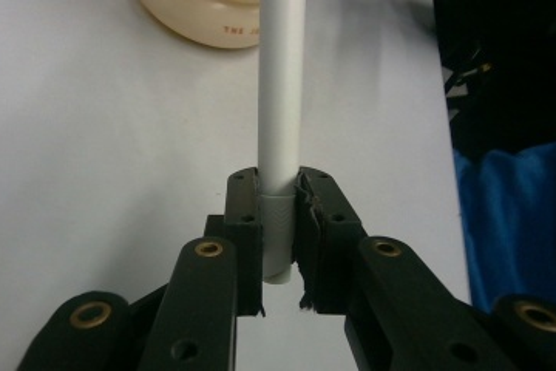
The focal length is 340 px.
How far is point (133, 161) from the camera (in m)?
0.158
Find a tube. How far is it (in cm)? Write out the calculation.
Location: (278, 99)
Endpoints: (258, 141), (298, 142)
Size in pixels = √((298 - 258)² + (142 - 141)²) = 40 px
Actual size ≈ 1.0 cm
Depth = focal length · actual size / size in pixels = 340 · 1.0 / 40 = 8.5 cm
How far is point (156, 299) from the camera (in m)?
0.068
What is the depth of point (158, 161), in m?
0.163
